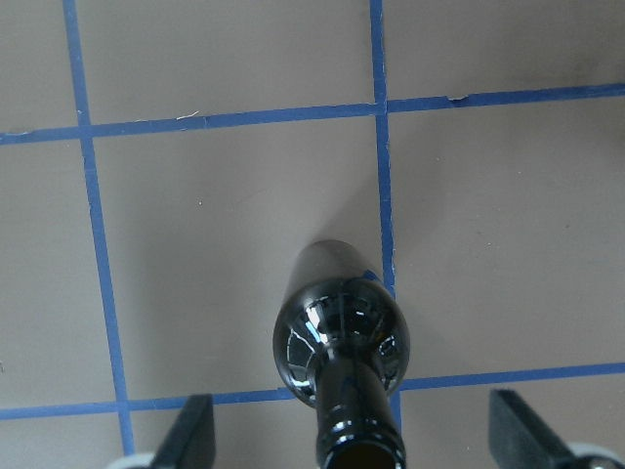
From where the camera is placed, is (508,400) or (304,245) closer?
(508,400)

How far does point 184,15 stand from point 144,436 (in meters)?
0.361

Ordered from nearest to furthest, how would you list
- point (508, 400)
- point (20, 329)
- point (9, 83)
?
point (508, 400) < point (9, 83) < point (20, 329)

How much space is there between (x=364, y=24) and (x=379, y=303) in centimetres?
23.9

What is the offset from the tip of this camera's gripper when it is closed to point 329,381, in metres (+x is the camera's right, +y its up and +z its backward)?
(-0.006, 0.000, -0.020)

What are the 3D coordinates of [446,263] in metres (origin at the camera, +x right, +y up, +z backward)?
(0.109, -0.027, -0.383)

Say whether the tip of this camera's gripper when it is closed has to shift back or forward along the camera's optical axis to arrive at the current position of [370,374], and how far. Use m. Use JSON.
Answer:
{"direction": "forward", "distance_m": 0.020}

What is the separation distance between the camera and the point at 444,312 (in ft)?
1.277

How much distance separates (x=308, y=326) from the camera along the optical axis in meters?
0.219

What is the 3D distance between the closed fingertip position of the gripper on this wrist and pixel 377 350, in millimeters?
53

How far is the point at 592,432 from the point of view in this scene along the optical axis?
40.6cm

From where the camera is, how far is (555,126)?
1.209 ft

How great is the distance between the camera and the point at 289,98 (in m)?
0.364

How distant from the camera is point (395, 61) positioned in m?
0.360

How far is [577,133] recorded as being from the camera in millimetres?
369

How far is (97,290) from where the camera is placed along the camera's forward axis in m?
0.385

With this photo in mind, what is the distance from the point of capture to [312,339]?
214 millimetres

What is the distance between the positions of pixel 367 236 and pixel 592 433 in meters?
0.274

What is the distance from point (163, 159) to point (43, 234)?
12.1 cm

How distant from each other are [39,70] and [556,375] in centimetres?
50.5

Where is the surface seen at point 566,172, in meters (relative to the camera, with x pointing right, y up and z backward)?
(0.206, 0.049, -0.374)

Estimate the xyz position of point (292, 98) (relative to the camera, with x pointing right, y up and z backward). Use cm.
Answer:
(-2.1, 10.8, -36.4)

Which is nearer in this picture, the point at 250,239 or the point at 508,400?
the point at 508,400

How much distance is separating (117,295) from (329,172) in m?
0.209

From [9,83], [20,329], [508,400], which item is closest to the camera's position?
[508,400]

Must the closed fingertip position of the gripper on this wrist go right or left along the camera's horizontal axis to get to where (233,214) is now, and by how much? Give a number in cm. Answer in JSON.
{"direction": "left", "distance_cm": 8.1}
